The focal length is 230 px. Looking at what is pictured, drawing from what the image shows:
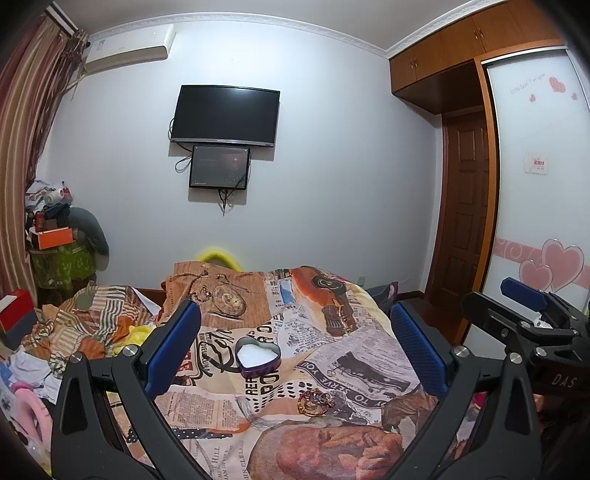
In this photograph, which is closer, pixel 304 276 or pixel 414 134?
pixel 304 276

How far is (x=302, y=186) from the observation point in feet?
5.386

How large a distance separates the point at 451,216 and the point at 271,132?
1.807m

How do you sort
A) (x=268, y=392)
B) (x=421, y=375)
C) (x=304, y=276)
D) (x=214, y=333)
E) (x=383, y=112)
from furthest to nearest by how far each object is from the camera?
1. (x=383, y=112)
2. (x=304, y=276)
3. (x=214, y=333)
4. (x=268, y=392)
5. (x=421, y=375)

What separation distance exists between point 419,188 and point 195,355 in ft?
7.336

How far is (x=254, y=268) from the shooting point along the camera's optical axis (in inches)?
65.19

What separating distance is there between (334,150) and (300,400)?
1678 mm

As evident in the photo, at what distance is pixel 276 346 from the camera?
0.459m

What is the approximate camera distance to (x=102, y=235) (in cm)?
119.3

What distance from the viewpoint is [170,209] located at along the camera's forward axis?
1410 mm

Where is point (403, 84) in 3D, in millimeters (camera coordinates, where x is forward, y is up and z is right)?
(1512, 1369, 968)

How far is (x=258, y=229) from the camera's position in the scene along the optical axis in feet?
5.292

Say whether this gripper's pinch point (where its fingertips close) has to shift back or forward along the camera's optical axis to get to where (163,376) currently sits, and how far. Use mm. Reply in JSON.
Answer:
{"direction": "back", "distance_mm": 67}

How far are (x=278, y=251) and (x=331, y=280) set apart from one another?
768 millimetres

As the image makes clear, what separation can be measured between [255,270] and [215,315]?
3.251 ft

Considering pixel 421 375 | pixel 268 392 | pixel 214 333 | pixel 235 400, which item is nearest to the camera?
pixel 421 375

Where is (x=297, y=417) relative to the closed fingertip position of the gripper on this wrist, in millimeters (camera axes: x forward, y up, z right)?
(132, -235, 3)

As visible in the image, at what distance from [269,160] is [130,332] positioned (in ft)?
4.454

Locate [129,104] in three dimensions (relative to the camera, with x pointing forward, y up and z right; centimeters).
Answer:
(114.5, 101.4, -125.6)

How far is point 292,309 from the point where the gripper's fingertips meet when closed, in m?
0.588

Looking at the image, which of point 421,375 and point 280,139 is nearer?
point 421,375

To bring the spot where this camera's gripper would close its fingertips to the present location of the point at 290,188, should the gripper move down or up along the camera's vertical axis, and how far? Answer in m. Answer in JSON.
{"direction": "up", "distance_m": 0.397}

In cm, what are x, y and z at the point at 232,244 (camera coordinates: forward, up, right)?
(158.0, -4.6, -45.0)

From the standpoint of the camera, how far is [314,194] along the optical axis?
1.677m

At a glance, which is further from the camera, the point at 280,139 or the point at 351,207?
the point at 351,207

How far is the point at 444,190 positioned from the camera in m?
1.902

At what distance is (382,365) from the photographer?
425 mm
